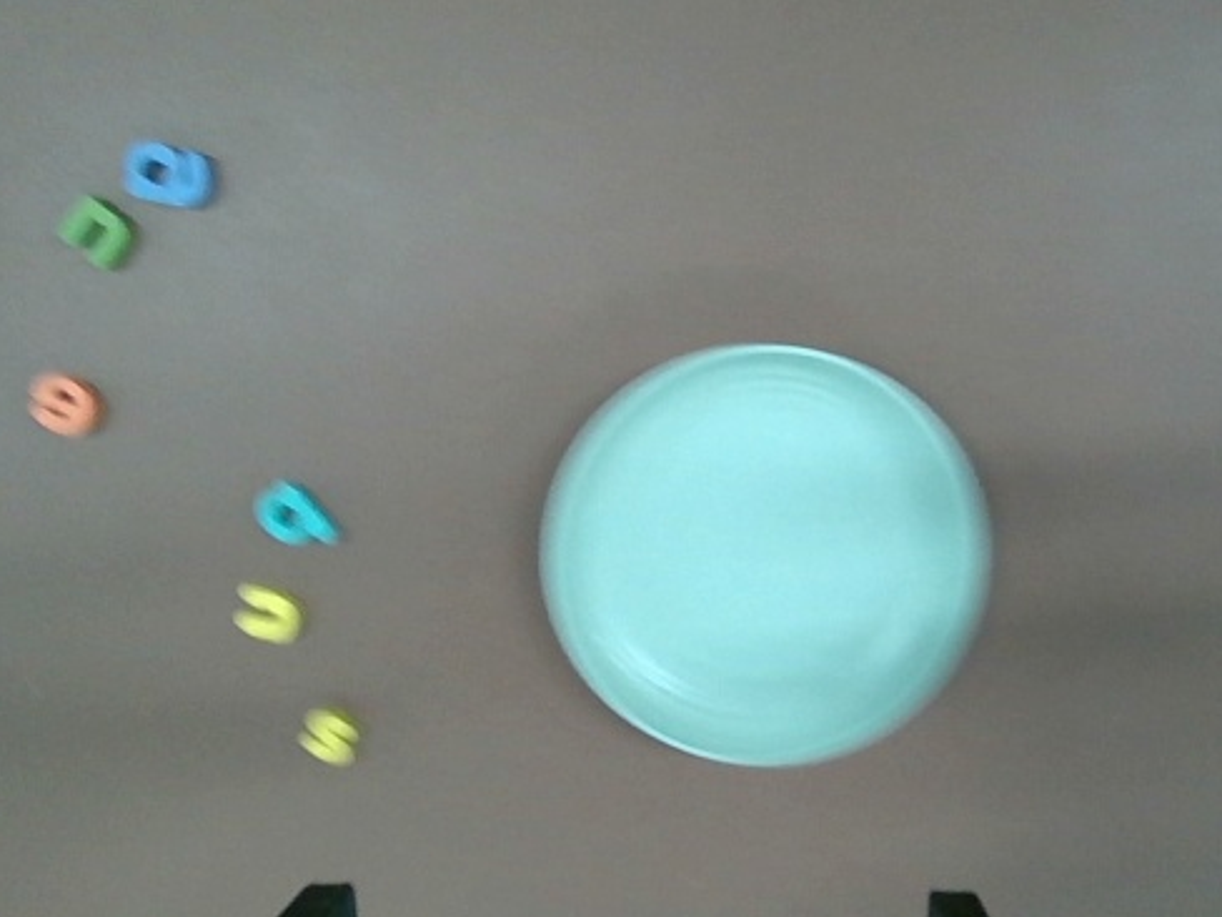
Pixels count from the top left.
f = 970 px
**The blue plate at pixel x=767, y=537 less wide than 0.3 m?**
yes

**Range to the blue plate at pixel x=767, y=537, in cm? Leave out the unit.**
46.3

